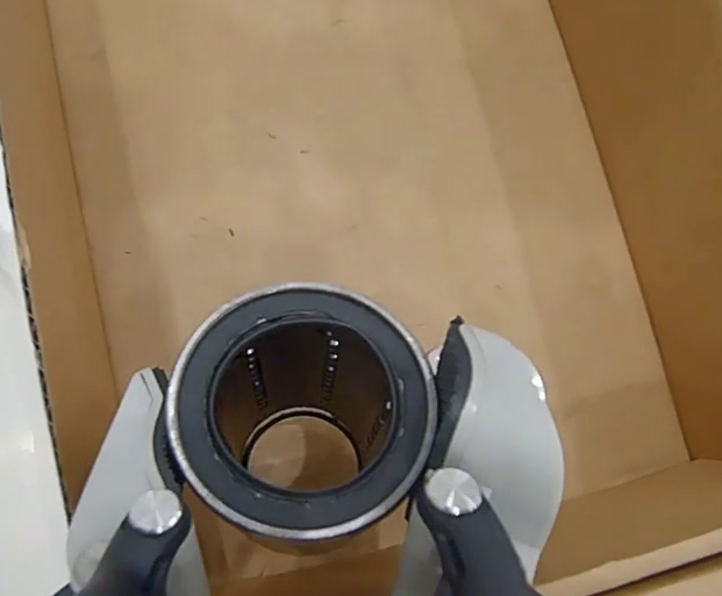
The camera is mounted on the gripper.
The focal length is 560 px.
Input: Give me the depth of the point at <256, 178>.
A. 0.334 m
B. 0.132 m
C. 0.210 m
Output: C
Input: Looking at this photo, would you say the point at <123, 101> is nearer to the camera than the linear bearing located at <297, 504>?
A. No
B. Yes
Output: A
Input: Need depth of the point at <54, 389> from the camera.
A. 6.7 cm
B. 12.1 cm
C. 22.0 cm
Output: B
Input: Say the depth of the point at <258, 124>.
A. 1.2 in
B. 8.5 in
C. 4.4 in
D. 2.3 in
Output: B
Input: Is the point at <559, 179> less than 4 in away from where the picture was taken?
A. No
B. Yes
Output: A
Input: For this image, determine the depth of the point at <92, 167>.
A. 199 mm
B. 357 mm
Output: A
